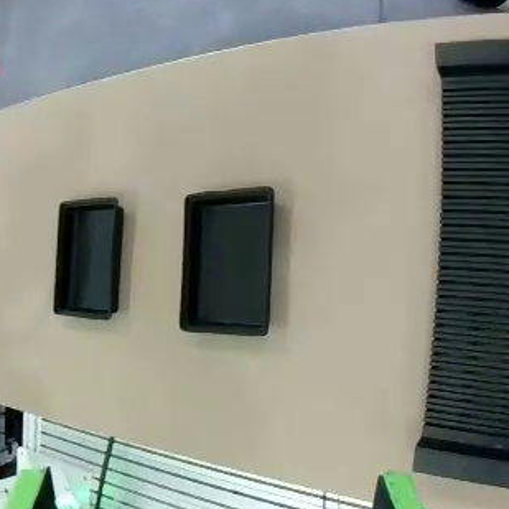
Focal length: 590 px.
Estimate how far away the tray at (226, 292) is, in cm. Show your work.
Actual span ≈ 19.1 cm
Edges: (224, 334), (230, 191)
Span in the image = sqrt((230 - 224)^2 + (334 - 191)^2) = 143 px
Distance from the camera = focal length * actual span / span in the image = 590 * 19.1 / 143 = 78.8 cm
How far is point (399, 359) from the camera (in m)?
0.664
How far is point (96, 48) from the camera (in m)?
2.183
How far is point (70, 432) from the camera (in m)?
1.185
